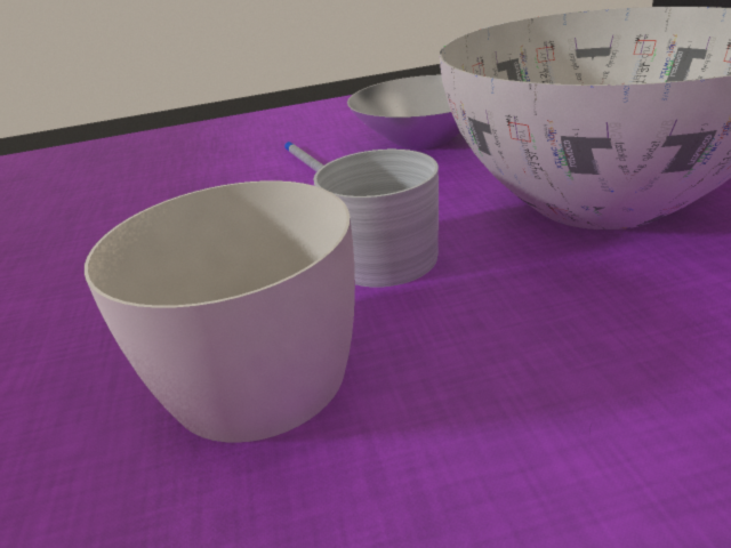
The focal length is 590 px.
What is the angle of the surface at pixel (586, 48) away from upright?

13°.

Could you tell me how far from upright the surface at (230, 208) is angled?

2°.

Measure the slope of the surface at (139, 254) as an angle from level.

87°.

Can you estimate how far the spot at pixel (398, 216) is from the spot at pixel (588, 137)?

0.11 metres.

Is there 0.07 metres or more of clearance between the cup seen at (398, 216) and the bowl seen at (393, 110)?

Yes.

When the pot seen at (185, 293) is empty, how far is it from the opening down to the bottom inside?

0.08 metres.

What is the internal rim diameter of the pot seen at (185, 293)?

0.11 metres.

